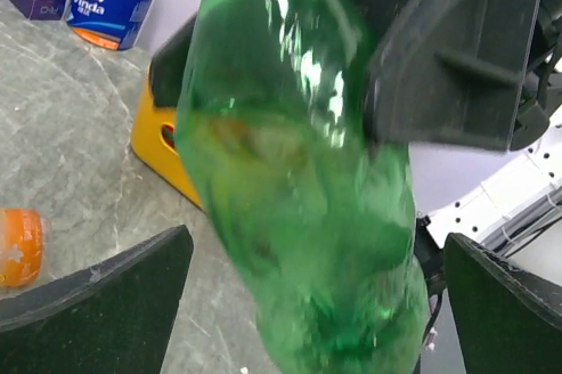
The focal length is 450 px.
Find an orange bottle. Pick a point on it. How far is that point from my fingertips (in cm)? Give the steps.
Where the fingertips would meet: at (314, 240), depth ≈ 14.9 cm
Orange bottle: at (6, 236), depth ≈ 34.6 cm
Ahead = object depth - fingertip depth = 34.6 - 14.9 = 19.7 cm
Right of the fingertips ≈ -25.0 cm
Down from the fingertips ≈ 2.1 cm
Total distance = √(ahead² + right² + down²) = √(19.7² + (-25.0)² + 2.1²) = 31.9 cm
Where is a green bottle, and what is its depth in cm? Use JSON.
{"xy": [309, 206], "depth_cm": 10.1}
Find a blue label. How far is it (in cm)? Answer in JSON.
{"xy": [104, 14], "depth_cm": 63.6}
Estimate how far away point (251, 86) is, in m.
0.09
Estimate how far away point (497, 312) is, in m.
0.10
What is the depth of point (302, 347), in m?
0.13
